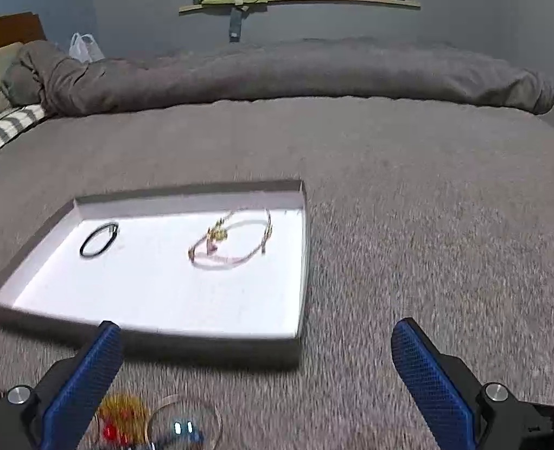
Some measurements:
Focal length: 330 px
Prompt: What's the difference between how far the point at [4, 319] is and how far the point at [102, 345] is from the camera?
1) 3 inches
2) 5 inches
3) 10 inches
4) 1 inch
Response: 2)

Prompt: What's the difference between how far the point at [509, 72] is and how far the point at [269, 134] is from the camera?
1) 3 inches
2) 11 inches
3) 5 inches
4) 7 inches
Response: 3)

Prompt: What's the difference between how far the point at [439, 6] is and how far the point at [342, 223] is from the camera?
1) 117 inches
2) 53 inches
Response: 2)

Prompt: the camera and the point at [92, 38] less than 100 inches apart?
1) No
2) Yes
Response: 2)

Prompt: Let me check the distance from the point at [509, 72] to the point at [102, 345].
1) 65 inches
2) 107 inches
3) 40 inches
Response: 3)

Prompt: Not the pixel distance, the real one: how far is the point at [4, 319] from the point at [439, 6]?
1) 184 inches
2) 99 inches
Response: 2)

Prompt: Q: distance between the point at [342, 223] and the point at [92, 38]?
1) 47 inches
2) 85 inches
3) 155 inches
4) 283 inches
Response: 2)

